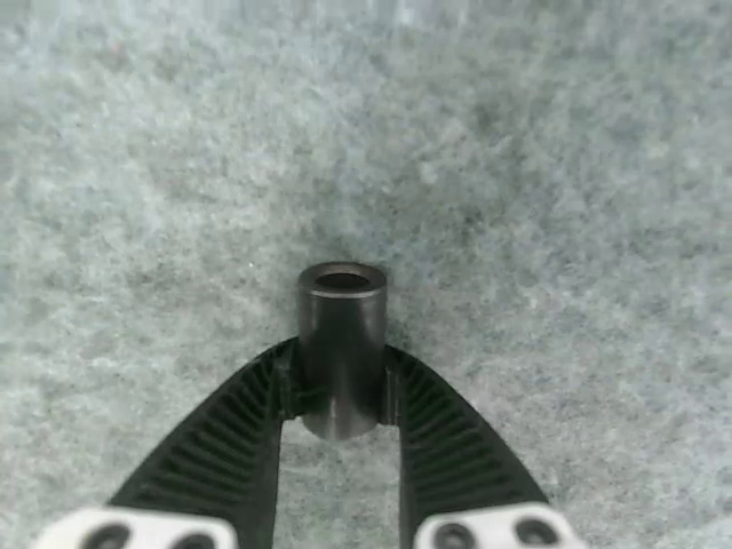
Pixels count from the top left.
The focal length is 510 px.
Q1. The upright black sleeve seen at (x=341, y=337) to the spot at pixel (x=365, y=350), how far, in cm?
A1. ~0.6 centimeters

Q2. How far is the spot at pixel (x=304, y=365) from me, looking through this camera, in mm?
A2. ~109 millimeters

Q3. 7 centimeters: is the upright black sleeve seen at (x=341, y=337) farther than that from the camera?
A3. yes

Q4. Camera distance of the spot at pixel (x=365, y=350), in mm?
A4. ~106 millimeters

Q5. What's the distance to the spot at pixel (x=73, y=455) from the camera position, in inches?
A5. ~5.3 inches

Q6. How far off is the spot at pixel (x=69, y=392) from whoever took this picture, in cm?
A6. ~12.8 centimeters

